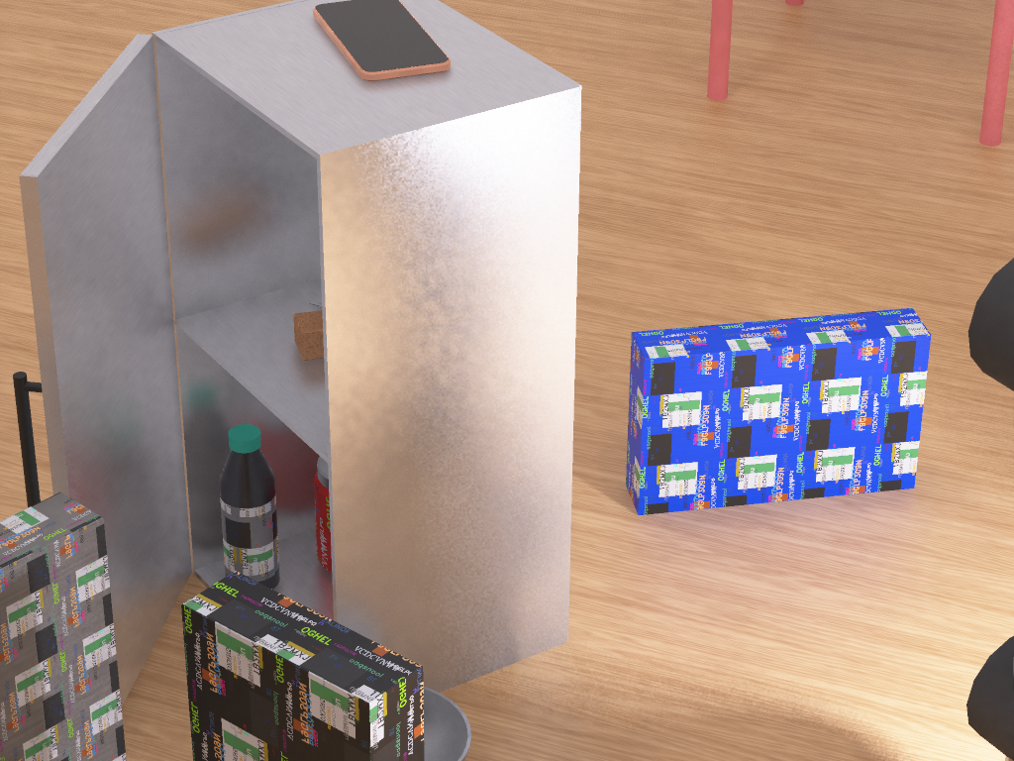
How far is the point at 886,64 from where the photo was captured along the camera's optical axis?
341.1 cm

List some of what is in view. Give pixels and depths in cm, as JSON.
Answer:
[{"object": "phone", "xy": [380, 39], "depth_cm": 201.0}]

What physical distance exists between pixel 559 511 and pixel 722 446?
297mm

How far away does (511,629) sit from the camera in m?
2.180

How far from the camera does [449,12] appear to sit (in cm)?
208.4

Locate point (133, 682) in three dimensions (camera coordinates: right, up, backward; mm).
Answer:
(-337, -272, -2164)

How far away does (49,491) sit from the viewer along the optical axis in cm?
244.3

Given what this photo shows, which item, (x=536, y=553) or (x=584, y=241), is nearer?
(x=536, y=553)

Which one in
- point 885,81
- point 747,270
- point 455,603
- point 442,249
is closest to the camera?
point 442,249

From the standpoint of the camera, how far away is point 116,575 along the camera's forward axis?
6.838 ft

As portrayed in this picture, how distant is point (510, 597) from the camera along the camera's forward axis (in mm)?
2160

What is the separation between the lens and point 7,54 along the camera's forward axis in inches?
134.85

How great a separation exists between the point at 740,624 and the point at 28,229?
2.636ft

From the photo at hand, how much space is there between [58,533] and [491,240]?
42.3 cm

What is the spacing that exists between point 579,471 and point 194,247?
531 mm

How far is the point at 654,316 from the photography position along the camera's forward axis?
9.087ft

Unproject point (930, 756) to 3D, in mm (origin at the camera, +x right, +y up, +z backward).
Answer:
(369, -327, -2090)

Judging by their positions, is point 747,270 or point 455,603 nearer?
point 455,603
